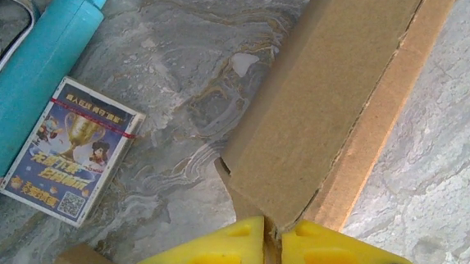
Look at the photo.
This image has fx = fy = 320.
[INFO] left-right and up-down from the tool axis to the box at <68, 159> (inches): 5.5 to the left / 2.1 down
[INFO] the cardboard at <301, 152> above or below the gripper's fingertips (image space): above
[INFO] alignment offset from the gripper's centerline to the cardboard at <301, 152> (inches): 0.3 to the right / 0.8 up
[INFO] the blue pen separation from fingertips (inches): 8.1
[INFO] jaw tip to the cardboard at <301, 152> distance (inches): 1.0
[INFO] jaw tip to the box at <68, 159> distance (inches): 7.4
